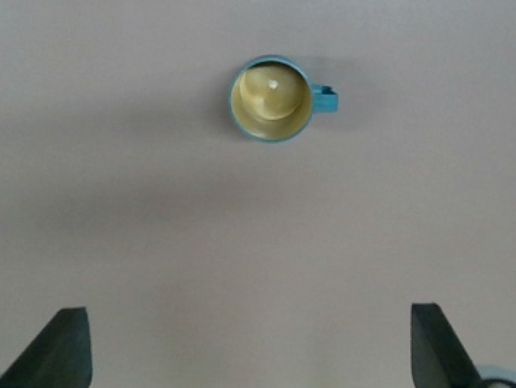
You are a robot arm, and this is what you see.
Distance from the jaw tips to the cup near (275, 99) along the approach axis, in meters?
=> 0.44 meters or so.
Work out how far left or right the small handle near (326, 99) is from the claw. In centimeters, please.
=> Around 6 centimeters right.
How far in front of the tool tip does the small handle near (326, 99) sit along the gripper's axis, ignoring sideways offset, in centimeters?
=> Approximately 42 centimeters.
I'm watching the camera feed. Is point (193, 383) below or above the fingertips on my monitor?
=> Point (193, 383) appears below the fingertips in the shot.
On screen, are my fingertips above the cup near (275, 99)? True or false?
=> False.
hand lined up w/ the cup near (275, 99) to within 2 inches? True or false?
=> true
